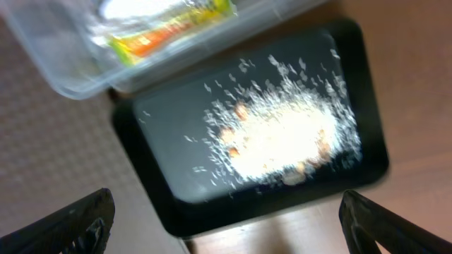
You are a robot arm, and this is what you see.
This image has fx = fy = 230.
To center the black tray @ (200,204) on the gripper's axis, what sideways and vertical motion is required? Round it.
0.03 m left, 0.16 m down.

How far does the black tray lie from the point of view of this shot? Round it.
~0.32 m.

